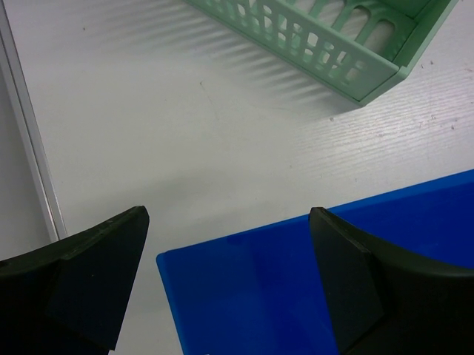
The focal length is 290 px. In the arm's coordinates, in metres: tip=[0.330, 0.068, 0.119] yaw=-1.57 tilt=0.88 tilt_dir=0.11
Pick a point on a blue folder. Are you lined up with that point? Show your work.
Blue folder: pixel (244, 291)
Spot straight below the gripper: (250, 197)
Offset right in the image ≈ -0.006 m
Offset up in the image ≈ -0.089 m
Image right, in the arm's axes = (cos(yaw), sin(yaw)) = (cos(-1.57), sin(-1.57)) = (0.001, -1.000)
Image up, in the arm's axes = (-sin(yaw), cos(yaw)) = (1.000, 0.001)
Move = offset right × image right + offset up × image up = -0.006 × (0.001, -1.000) + (-0.089) × (1.000, 0.001) = (-0.089, 0.006) m
Goal = tip + move = (0.330, 0.068) + (-0.089, 0.006) = (0.241, 0.074) m
Distance to move = √((-0.089)² + 0.006²) = 0.089 m
Lined up (within 0.02 m)? 0.089 ≥ 0.02, so no
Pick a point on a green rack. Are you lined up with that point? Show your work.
Green rack: pixel (290, 29)
Spot straight below the gripper: (250, 197)
Offset right in the image ≈ 0.035 m
Offset up in the image ≈ 0.119 m
Image right, in the arm's axes = (cos(yaw), sin(yaw)) = (cos(-1.57), sin(-1.57)) = (0.001, -1.000)
Image up, in the arm's axes = (-sin(yaw), cos(yaw)) = (1.000, 0.001)
Move = offset right × image right + offset up × image up = 0.035 × (0.001, -1.000) + 0.119 × (1.000, 0.001) = (0.119, -0.035) m
Goal = tip + move = (0.330, 0.068) + (0.119, -0.035) = (0.449, 0.033) m
Distance to move = √(0.119² + (-0.035)²) = 0.124 m
Lined up (within 0.02 m)? 0.124 ≥ 0.02, so no
